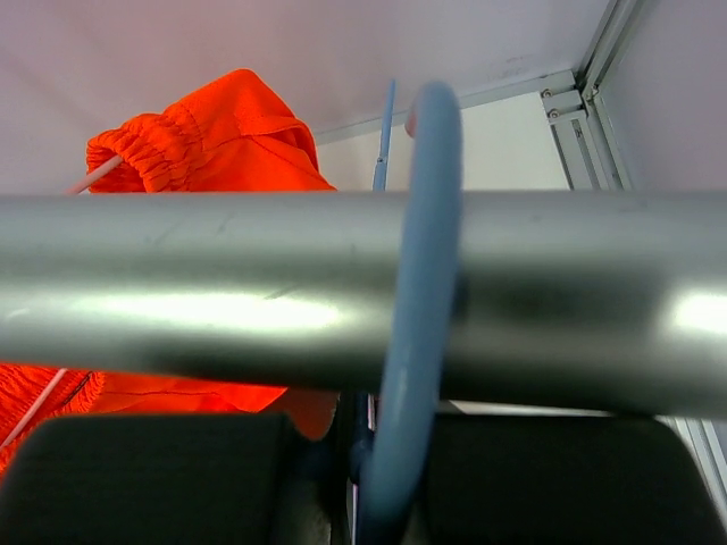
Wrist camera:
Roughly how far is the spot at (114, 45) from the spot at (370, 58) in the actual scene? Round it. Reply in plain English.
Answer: Close to 25cm.
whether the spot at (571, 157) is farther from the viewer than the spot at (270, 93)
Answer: Yes.
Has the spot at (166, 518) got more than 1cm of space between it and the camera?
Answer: Yes.
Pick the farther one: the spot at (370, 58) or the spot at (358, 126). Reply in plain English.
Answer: The spot at (358, 126), it's more distant.
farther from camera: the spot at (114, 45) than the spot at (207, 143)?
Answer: Yes.
